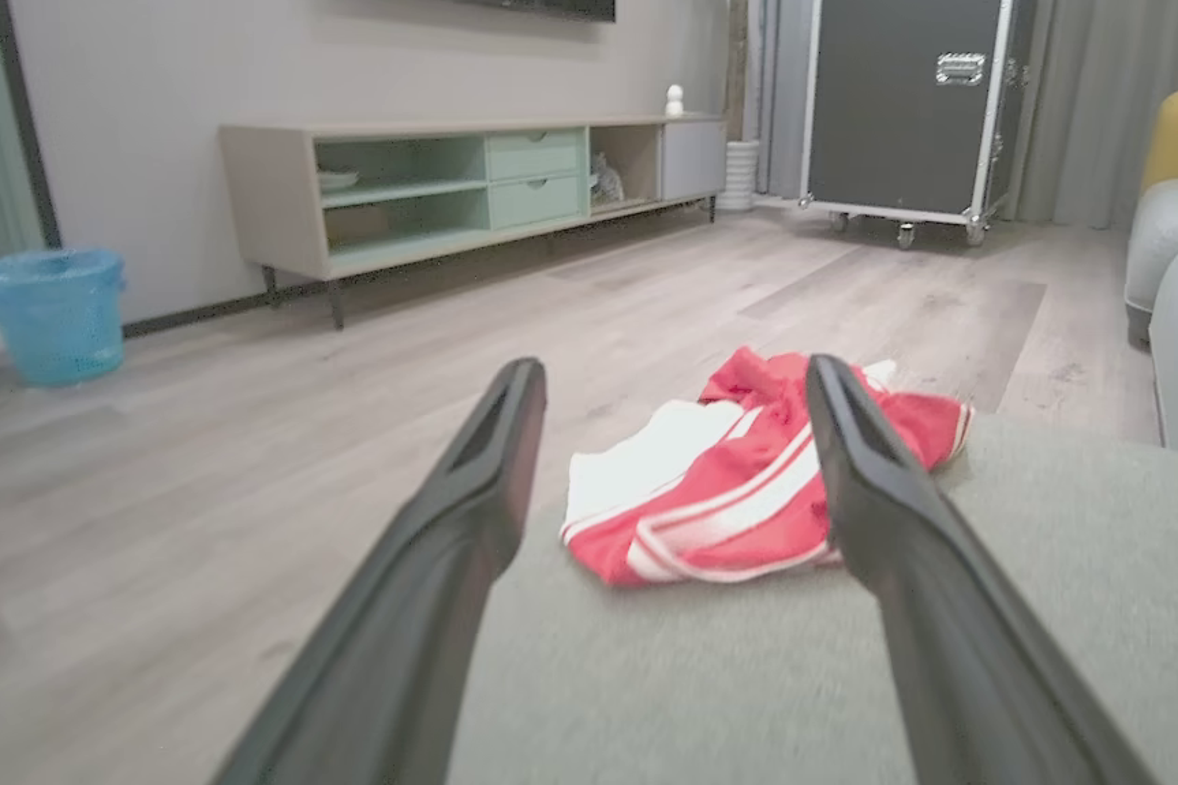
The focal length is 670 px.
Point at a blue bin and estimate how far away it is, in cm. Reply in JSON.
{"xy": [51, 313], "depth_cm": 130.8}
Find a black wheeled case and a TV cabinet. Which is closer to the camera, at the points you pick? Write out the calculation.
Black wheeled case: pixel (917, 49), depth ≈ 244.9 cm
TV cabinet: pixel (453, 186), depth ≈ 191.5 cm
Compare the depths: 191.5 < 244.9
Closer: TV cabinet
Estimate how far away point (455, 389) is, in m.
1.412
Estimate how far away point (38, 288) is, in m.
1.280
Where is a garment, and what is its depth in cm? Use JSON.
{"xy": [740, 473], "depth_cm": 37.4}
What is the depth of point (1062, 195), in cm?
328.3
